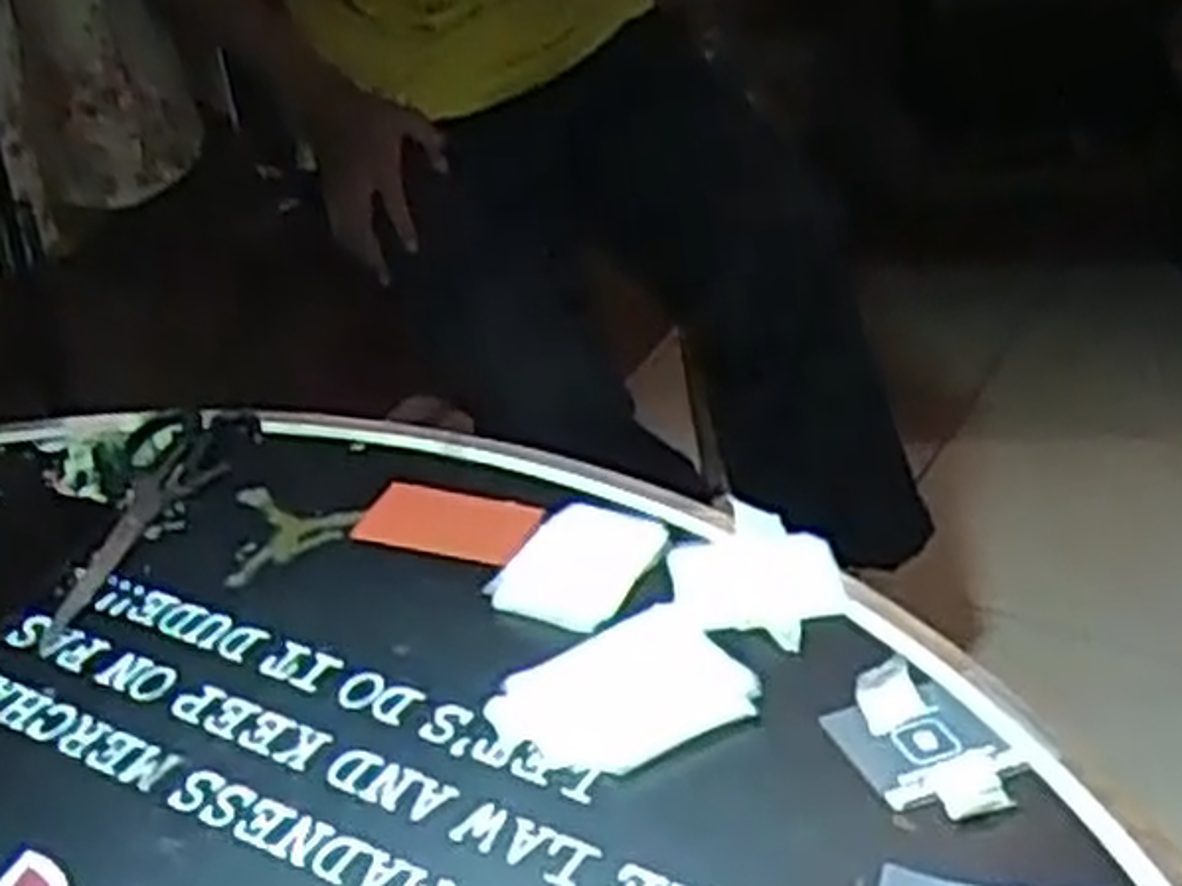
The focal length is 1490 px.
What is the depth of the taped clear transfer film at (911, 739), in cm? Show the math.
Endpoints: (855, 680), (1013, 807)
True size ≈ 8.1 cm
Size in pixels = √((1013 − 855)² + (807 − 680)²) = 203 px
Depth = focal length × true size ÷ size in pixels = 1490 × 8.1 ÷ 203 = 59.5 cm
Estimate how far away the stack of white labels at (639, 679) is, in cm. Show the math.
Endpoints: (502, 739), (715, 643)
True size ≈ 9.8 cm
Size in pixels = √((715 − 502)² + (739 − 643)²) = 234 px
Depth = focal length × true size ÷ size in pixels = 1490 × 9.8 ÷ 234 = 62.4 cm
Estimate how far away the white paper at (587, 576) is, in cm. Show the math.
Endpoints: (485, 591), (667, 532)
True size ≈ 9.0 cm
Size in pixels = √((667 − 485)² + (591 − 532)²) = 191 px
Depth = focal length × true size ÷ size in pixels = 1490 × 9.0 ÷ 191 = 70.2 cm
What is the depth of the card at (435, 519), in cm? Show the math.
Endpoints: (366, 511), (527, 540)
True size ≈ 8.2 cm
Size in pixels = √((527 − 366)² + (540 − 511)²) = 164 px
Depth = focal length × true size ÷ size in pixels = 1490 × 8.2 ÷ 164 = 74.5 cm
